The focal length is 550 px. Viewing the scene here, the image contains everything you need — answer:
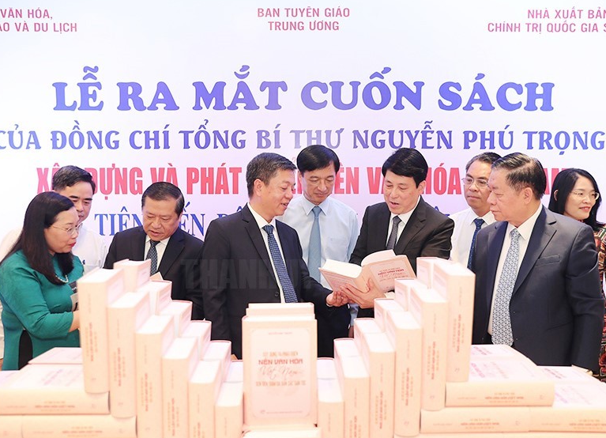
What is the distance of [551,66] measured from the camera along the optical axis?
12.5 feet

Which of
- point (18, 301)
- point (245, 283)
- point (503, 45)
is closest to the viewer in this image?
point (18, 301)

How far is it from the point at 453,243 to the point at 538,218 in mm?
1083

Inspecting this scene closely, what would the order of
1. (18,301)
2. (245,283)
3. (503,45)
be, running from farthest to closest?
(503,45)
(245,283)
(18,301)

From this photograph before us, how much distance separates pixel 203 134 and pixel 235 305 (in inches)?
60.6

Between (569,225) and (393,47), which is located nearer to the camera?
(569,225)

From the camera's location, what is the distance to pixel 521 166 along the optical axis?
2.45 m

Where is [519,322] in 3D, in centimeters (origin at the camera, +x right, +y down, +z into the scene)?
(92, 44, 234)

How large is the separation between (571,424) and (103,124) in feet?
11.2

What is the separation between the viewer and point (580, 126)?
3.84 m

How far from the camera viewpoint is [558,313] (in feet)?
7.72

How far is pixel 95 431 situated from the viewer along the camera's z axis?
1.41m

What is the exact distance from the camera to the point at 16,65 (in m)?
3.89

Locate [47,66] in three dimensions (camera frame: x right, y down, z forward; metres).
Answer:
(-1.77, -1.06, 3.87)

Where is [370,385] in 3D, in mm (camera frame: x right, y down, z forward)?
(172, 426, 1417)

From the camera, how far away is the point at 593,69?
12.6ft

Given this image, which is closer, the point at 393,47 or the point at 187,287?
the point at 187,287

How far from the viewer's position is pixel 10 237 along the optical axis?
10.2ft

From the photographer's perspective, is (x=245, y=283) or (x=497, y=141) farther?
(x=497, y=141)

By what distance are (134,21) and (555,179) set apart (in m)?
2.98

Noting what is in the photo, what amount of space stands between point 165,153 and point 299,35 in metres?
1.24

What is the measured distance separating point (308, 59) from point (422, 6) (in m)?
0.86

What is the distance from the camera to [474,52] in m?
3.82
